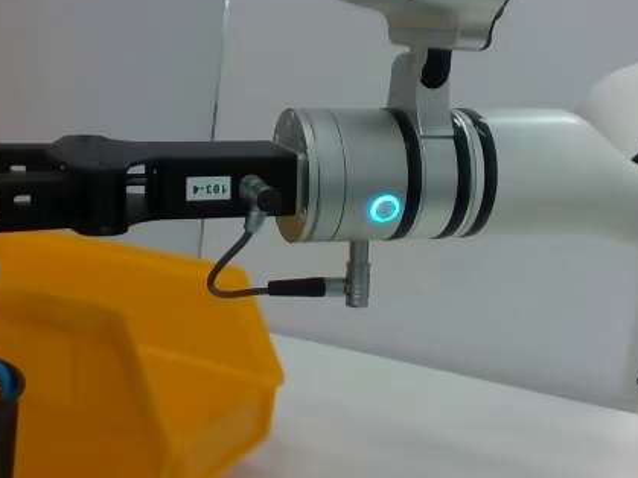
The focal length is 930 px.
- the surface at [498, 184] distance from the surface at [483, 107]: 15.1 inches
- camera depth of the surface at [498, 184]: 17.4 inches
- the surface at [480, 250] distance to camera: 32.6 inches
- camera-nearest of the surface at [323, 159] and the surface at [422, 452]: the surface at [323, 159]
